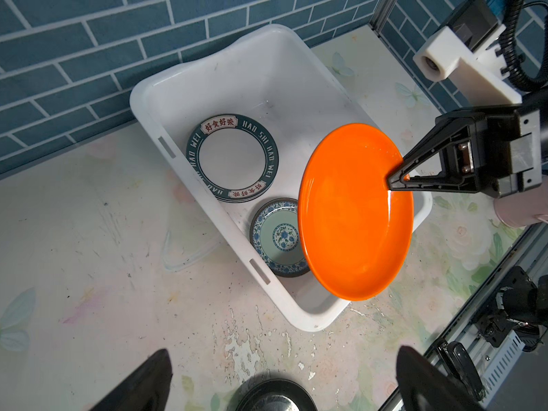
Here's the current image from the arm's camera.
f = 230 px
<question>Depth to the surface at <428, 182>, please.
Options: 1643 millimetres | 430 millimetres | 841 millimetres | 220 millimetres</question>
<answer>220 millimetres</answer>
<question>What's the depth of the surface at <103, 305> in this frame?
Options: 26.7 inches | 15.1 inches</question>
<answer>15.1 inches</answer>
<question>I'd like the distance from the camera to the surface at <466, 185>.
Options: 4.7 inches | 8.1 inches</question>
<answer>8.1 inches</answer>
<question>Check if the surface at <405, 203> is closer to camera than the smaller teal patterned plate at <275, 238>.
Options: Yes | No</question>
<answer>Yes</answer>
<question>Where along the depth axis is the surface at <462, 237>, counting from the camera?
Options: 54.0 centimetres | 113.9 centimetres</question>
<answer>54.0 centimetres</answer>
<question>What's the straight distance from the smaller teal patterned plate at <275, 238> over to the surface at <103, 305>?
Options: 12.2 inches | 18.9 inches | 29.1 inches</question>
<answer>12.2 inches</answer>
